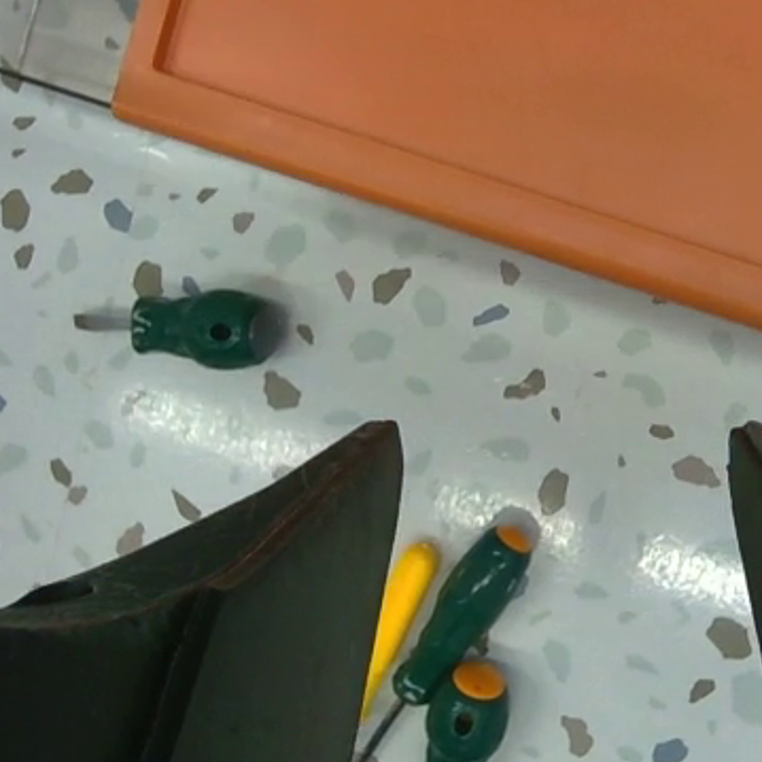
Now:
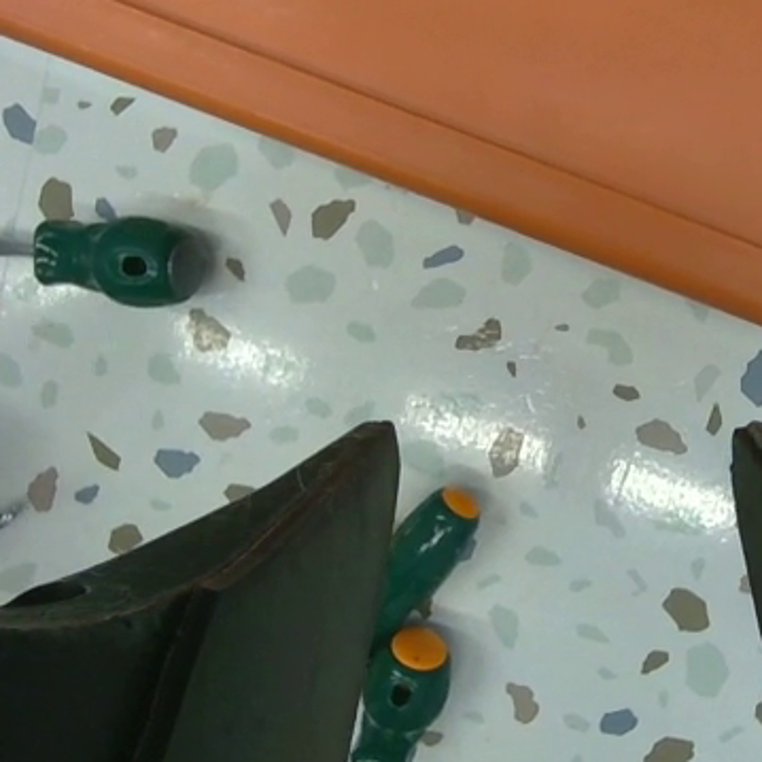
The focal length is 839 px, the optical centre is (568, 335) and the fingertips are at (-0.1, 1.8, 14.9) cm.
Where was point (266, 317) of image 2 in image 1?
[333, 376]
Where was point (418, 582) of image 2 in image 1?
[475, 616]
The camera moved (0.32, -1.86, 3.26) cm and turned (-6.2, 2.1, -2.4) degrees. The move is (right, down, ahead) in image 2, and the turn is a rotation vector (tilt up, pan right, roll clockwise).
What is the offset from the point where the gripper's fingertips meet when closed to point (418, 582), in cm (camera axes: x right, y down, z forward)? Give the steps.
Match in image 1: (475, 616)
Lens distortion: small
Without the rotation = (475, 616) rotated by (6.2, -2.1, 2.4) degrees = (437, 515)
Parallax in y = 515 - 582 = -67 px
Pixels from centre = 515 - 335 = 180 px
Depth = (focal length × move down - pixels from centre × move ahead) / parallax = (839 × (-1.86) - 180 × 3.26) / (-67) = (-1560.54 - 586.8) / (-67) = -2147.34 / (-67) = 32.0 cm
Right of the camera = (x - centre x) × depth / focal length = (418 - 568) × 32.0 / 839 = -5.7 cm
Down from the camera = (y - centre y) × depth / focal length = (582 - 335) × 32.0 / 839 = 9.4 cm
From the fingertips = (right, down, depth) - fingertips = (-5.7, 9.4, 32.0) - (-0.1, 1.8, 14.9) = (-5.6, 7.6, 17.1) cm
Between the fingers? no
